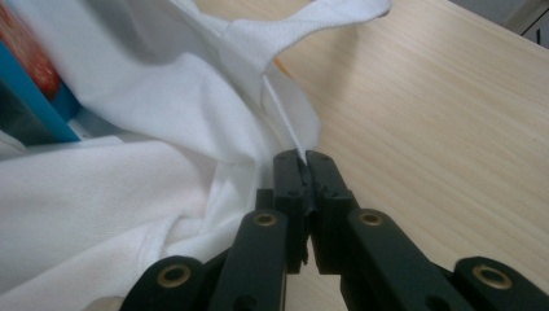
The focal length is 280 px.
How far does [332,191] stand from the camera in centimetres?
8.1

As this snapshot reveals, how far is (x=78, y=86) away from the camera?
0.144 meters

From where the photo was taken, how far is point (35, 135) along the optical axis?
119 mm

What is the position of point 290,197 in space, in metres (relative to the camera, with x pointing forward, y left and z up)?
(0.080, -0.005, -0.012)

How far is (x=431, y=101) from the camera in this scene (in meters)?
0.223

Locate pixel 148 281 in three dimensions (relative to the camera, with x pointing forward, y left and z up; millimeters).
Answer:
(56, 25, -25)

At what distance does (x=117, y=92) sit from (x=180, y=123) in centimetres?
4.4

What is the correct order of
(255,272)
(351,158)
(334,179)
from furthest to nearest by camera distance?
(351,158) > (334,179) > (255,272)

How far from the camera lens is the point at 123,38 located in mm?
167

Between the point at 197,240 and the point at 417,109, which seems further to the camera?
the point at 417,109

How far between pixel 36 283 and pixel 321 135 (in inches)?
6.26

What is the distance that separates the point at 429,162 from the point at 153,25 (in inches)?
7.89

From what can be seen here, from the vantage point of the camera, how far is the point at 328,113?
7.94 inches

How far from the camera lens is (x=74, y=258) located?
0.096m

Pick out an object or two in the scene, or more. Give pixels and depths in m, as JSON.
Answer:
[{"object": "pouch", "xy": [36, 96], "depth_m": 0.112}]

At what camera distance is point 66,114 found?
0.147 m

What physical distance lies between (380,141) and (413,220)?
0.057m
